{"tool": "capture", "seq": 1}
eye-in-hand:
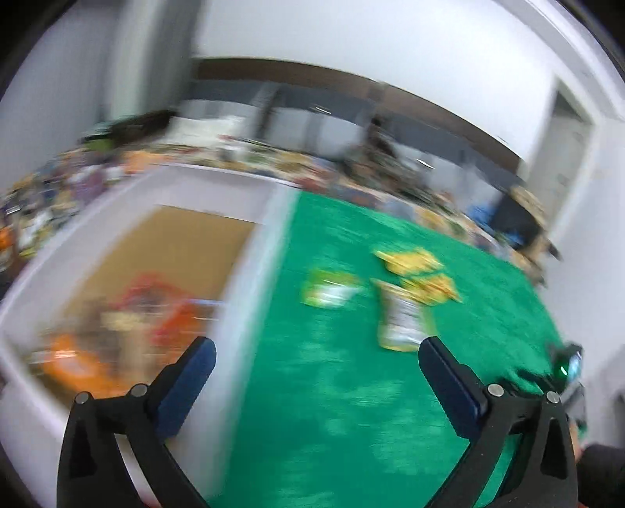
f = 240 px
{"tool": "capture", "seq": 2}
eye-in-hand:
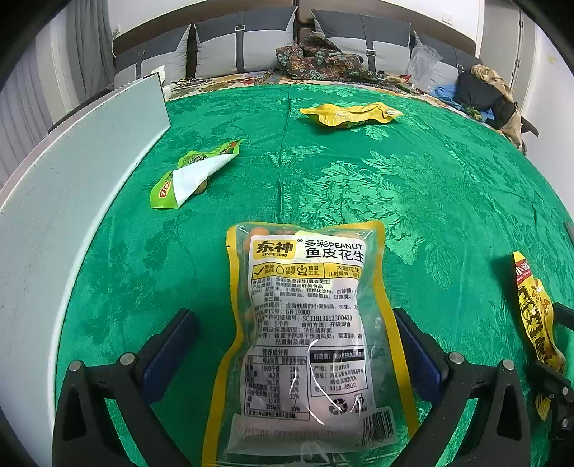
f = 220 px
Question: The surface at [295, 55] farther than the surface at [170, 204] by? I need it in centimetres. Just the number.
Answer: 54.4

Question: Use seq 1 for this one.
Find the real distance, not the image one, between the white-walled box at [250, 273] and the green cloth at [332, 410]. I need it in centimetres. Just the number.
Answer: 18.2

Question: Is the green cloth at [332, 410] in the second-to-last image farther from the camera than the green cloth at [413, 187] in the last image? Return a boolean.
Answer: true

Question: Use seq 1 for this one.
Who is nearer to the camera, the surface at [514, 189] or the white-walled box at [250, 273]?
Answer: white-walled box at [250, 273]

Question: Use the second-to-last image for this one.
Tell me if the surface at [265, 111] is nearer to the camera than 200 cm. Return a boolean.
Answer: true

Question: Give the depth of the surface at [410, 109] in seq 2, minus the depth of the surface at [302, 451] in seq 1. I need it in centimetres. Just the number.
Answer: 13.3

